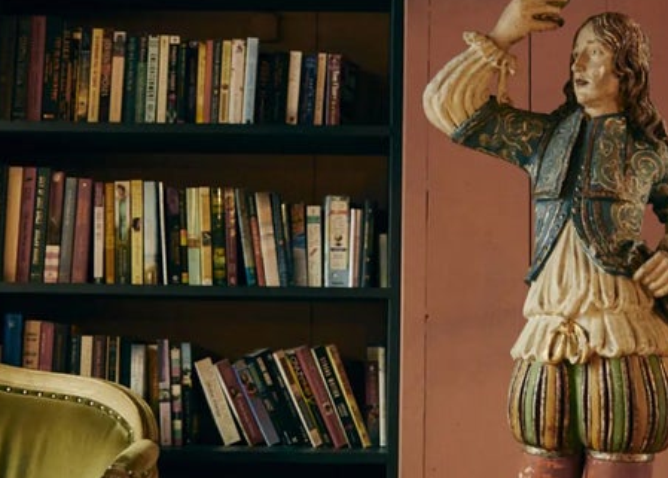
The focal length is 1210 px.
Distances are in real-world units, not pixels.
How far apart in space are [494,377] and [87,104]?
1.10m

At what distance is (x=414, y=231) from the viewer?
8.64ft

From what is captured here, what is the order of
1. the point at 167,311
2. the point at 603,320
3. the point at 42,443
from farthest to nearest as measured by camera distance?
the point at 167,311 > the point at 42,443 > the point at 603,320

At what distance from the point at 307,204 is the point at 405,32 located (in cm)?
48

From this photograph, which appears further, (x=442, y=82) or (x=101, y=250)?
(x=101, y=250)

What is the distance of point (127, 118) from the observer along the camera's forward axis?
2.78 metres

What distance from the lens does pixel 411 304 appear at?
8.58 ft

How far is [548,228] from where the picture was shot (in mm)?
2020

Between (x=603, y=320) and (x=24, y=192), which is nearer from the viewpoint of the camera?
(x=603, y=320)

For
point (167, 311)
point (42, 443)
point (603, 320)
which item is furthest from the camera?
point (167, 311)

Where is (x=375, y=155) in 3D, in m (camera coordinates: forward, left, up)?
(2.97, -0.10, 0.20)

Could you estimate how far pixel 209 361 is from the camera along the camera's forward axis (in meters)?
2.73

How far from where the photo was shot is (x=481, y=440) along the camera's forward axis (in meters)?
2.61

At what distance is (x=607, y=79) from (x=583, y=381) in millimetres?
500

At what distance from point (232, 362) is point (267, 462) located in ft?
0.83

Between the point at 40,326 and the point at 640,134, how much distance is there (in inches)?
56.5

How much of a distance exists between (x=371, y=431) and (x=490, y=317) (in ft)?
1.21

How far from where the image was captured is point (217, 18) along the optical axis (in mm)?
3068

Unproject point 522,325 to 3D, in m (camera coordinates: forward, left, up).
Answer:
(2.63, -0.41, -0.19)

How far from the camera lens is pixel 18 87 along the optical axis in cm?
279

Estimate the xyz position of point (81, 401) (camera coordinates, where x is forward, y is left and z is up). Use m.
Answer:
(2.39, 0.48, -0.31)

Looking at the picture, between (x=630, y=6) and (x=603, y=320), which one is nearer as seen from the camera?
(x=603, y=320)

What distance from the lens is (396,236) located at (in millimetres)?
2657
